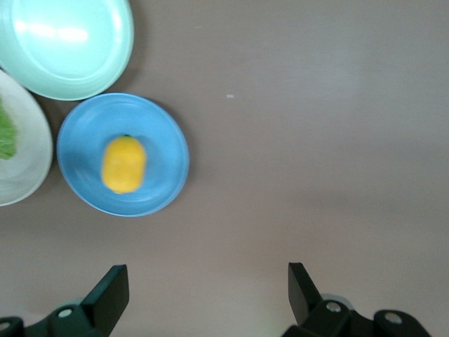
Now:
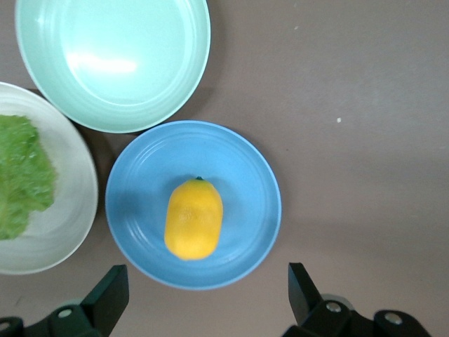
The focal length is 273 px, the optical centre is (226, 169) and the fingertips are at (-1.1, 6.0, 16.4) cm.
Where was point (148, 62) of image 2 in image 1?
[87, 46]
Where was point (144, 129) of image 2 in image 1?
[85, 98]
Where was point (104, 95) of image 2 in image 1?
[53, 70]
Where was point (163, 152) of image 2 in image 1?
[101, 116]
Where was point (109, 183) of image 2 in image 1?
[60, 139]
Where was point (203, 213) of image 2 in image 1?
[129, 159]
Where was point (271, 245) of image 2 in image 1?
[180, 183]
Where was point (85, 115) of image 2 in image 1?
[38, 86]
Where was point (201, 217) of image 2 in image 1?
[127, 161]
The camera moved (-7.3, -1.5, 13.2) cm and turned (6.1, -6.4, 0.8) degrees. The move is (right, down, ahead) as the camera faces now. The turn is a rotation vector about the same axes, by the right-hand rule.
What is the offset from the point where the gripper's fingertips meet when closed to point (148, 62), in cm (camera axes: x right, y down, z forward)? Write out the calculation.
Match in image 1: (87, 46)
Lens distortion: small, but the shift is too small to rely on once the turn is undone
Depth by eye: about 29.2 cm
Right of the camera = (x - centre x) * depth / focal length = (148 - 226) * 29.2 / 273 = -8.3 cm
Down from the camera = (y - centre y) * depth / focal length = (62 - 169) * 29.2 / 273 = -11.4 cm
Offset = (right, down, depth) - fingertips = (-8.3, -11.4, 29.2) - (-1.1, 6.0, 16.4) = (-7.2, -17.4, 12.8) cm
Between the fingers? no
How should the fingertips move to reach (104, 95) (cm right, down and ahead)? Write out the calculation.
Match in image 1: (53, 70)
Lens distortion: small, but the shift is too small to rely on once the turn is undone
Depth by eye: about 30.0 cm
Right of the camera = (x - centre x) * depth / focal length = (104 - 226) * 30.0 / 273 = -13.4 cm
Down from the camera = (y - centre y) * depth / focal length = (95 - 169) * 30.0 / 273 = -8.1 cm
Offset = (right, down, depth) - fingertips = (-13.4, -8.1, 30.0) - (-1.1, 6.0, 16.4) = (-12.3, -14.1, 13.6) cm
Between the fingers? no
